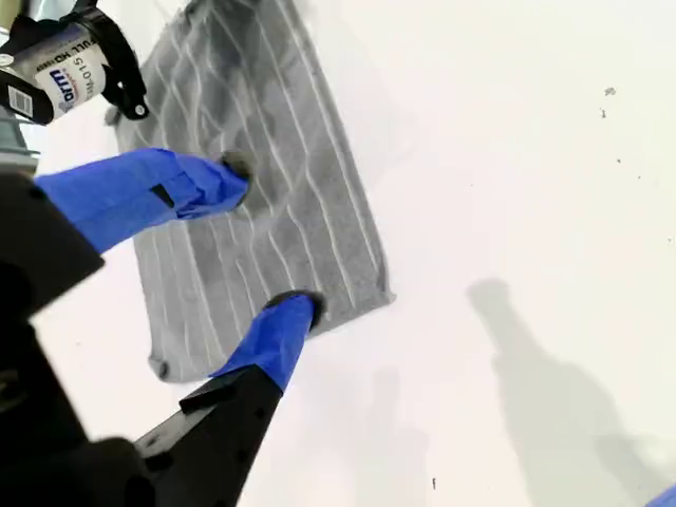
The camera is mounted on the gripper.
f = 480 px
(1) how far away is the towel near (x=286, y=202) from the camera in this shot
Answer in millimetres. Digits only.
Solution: 340
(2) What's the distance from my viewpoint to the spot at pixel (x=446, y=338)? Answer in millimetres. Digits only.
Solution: 253
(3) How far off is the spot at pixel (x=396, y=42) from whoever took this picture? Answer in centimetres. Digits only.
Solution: 27.4
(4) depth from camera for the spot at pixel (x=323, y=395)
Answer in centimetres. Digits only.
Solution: 31.7
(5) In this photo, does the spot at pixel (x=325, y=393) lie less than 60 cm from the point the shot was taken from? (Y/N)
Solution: Y.
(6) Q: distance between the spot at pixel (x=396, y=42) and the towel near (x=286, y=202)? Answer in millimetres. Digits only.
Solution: 128
